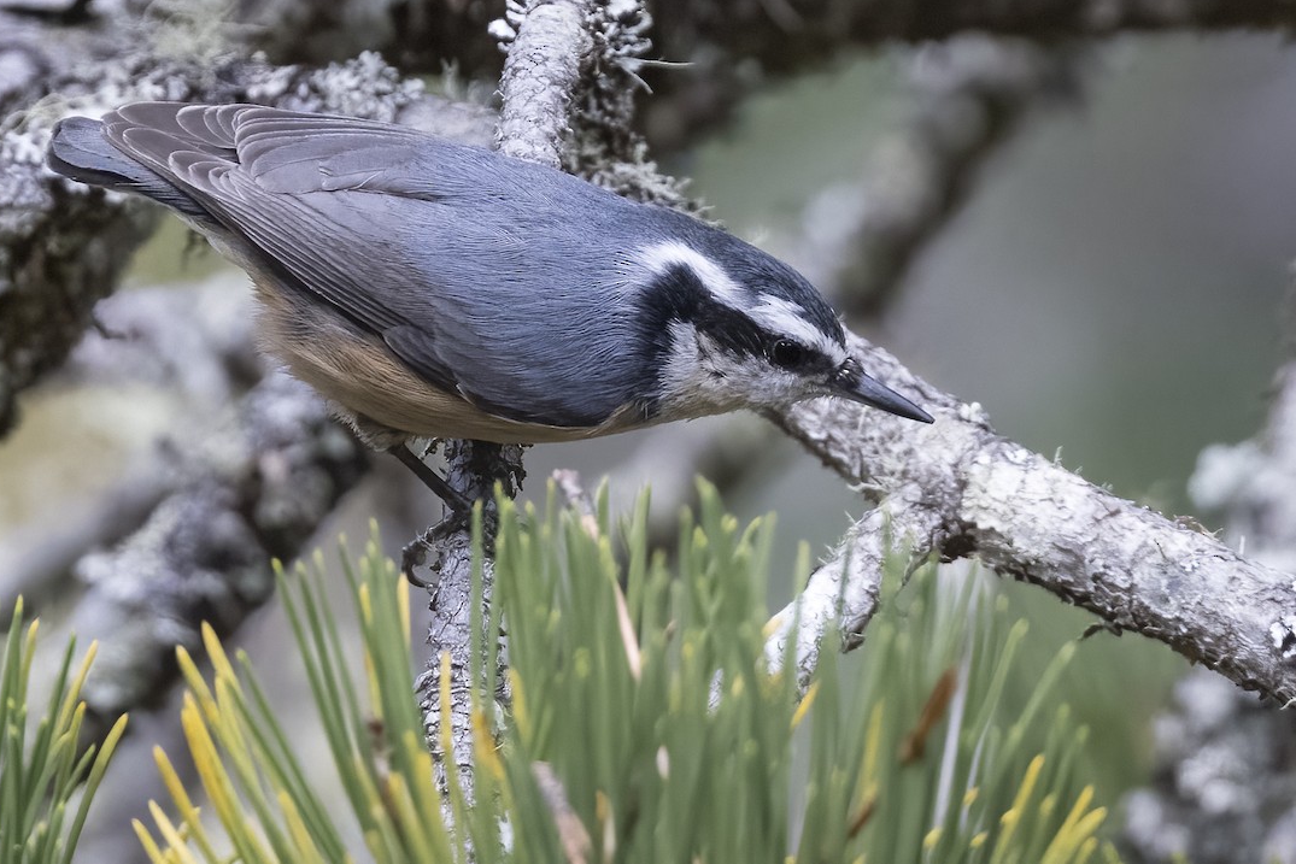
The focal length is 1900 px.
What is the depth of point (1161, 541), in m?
0.284
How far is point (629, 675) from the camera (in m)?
0.214
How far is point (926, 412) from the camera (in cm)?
31.8
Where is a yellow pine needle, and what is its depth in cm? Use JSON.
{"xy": [210, 766], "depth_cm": 21.5}
